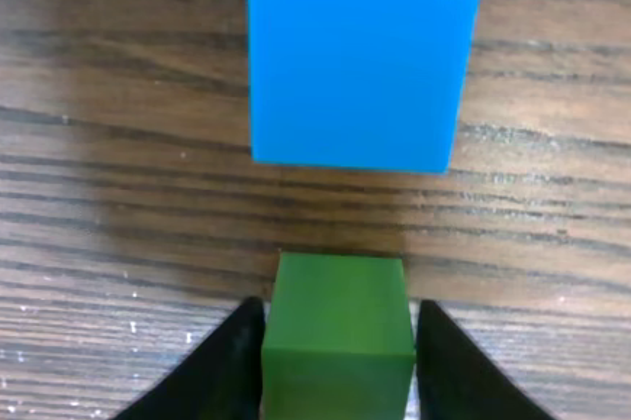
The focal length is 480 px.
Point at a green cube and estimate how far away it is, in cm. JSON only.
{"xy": [340, 310], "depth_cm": 8.7}
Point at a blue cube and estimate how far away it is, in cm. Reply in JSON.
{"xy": [363, 57], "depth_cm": 6.0}
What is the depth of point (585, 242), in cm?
10.2
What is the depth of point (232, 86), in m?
0.088
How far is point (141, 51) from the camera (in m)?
0.086
